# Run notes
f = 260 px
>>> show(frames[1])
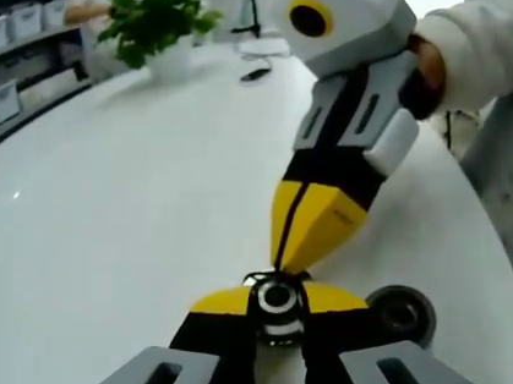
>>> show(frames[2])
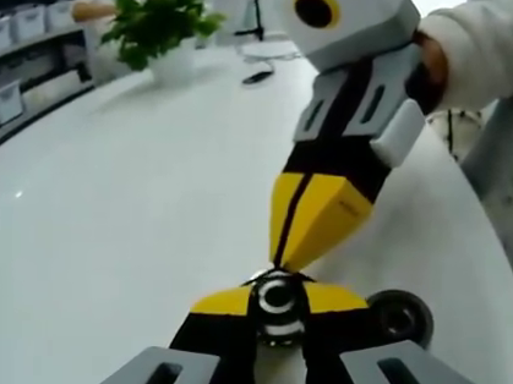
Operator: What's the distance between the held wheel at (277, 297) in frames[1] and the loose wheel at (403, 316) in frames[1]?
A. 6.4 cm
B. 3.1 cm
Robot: A
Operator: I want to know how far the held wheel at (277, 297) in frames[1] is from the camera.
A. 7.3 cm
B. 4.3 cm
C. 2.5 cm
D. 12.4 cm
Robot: D
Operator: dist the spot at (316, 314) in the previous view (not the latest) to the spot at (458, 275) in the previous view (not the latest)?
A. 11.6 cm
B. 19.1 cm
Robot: A
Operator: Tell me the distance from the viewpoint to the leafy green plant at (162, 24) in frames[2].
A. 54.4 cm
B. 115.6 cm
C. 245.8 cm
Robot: A
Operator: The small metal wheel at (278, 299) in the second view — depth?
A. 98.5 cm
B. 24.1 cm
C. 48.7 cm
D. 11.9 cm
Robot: D
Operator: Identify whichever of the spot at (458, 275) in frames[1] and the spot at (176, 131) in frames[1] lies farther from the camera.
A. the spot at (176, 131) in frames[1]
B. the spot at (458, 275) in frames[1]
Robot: A
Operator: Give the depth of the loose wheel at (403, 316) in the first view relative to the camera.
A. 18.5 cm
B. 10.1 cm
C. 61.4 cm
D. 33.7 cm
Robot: B
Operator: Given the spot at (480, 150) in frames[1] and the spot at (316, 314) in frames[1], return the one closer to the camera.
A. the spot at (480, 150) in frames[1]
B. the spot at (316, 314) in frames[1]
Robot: B
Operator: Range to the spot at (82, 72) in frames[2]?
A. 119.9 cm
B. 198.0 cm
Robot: B
